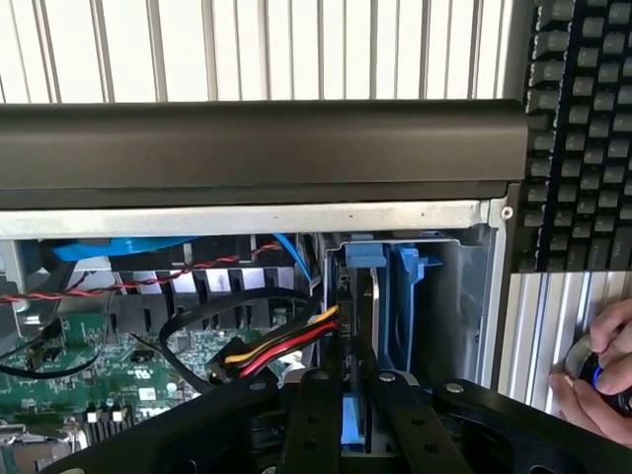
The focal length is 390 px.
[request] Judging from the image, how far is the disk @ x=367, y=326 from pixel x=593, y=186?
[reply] The Euclidean distance from the disk @ x=367, y=326 to pixel x=593, y=186 measures 0.234 metres.
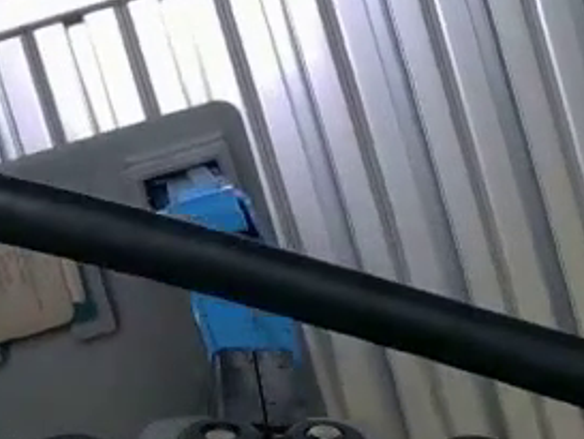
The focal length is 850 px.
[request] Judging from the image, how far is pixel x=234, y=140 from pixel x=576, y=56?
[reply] The Euclidean distance from pixel x=234, y=140 to pixel x=576, y=56 measures 0.145 metres.
